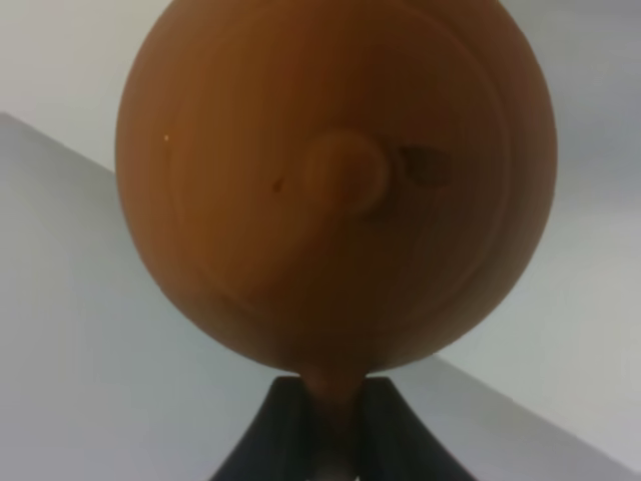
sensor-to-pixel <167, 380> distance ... 0.319 m.
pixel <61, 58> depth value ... 0.266 m.
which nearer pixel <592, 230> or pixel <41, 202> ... Pixel <592, 230>.
